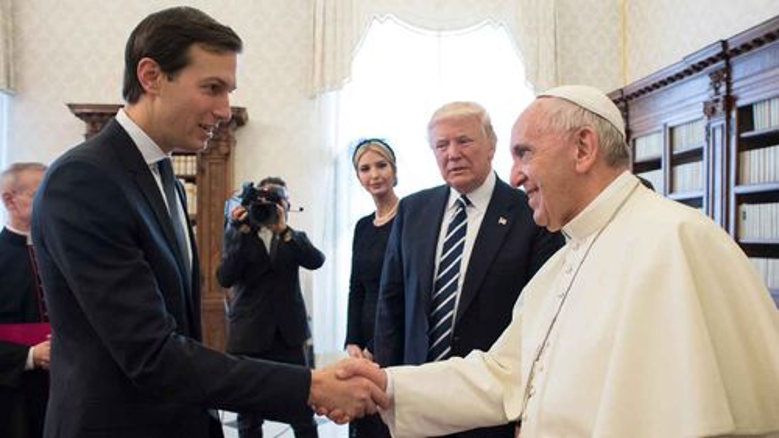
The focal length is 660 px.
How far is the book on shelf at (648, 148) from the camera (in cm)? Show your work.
Edge pixels: (633, 146), (662, 146)
True span ≈ 24.4 cm
Apparent span = 662 - 633 = 29 px
Distance = focal length * true span / apparent span = 660 * 24.4 / 29 = 555.3 cm
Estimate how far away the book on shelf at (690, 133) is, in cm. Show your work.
Edge pixels: (671, 135), (704, 135)
True span ≈ 24.8 cm
Apparent span = 704 - 671 = 33 px
Distance = focal length * true span / apparent span = 660 * 24.8 / 33 = 496.0 cm
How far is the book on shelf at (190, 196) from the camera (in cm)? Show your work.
Edge pixels: (188, 182), (195, 215)
True span ≈ 30.5 cm
Apparent span = sqrt((195 - 188)^2 + (215 - 182)^2) = 34 px
Distance = focal length * true span / apparent span = 660 * 30.5 / 34 = 592.1 cm
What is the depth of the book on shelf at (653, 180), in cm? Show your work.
Edge pixels: (637, 175), (663, 175)
True span ≈ 21.6 cm
Apparent span = 663 - 637 = 26 px
Distance = focal length * true span / apparent span = 660 * 21.6 / 26 = 548.3 cm
